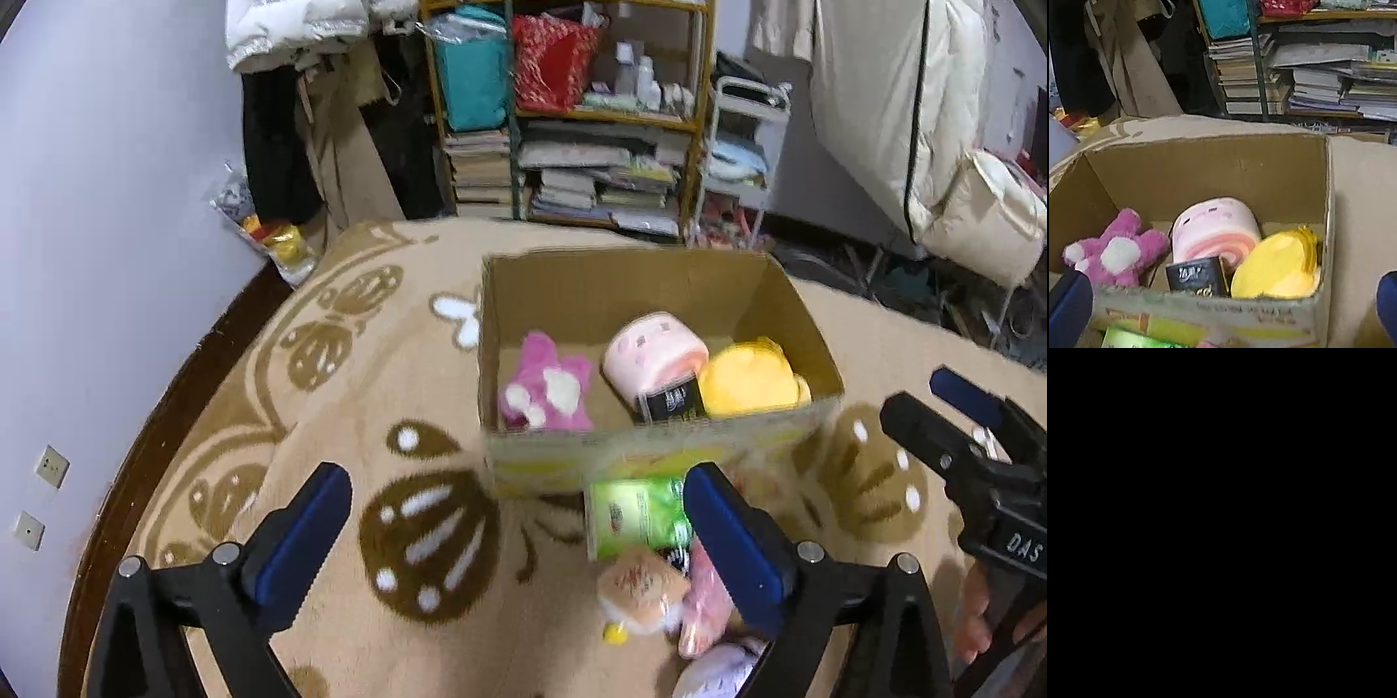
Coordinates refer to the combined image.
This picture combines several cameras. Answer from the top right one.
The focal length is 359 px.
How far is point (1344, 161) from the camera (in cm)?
42.2
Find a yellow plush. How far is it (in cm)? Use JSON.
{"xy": [1277, 266], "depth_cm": 24.4}
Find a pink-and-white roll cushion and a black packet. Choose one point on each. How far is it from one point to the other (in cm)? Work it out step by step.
Pink-and-white roll cushion: pixel (1215, 232), depth ~ 28.9 cm
Black packet: pixel (1195, 279), depth ~ 27.1 cm
Difference across the image ~ 3.8 cm
Depth difference = 28.9 - 27.1 = 1.8 cm
Straight-line distance = sqrt(difference across the image**2 + depth difference**2) = sqrt(3.8**2 + 1.8**2) = 4.2 cm
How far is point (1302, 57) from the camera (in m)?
1.037
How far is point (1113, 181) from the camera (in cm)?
36.1
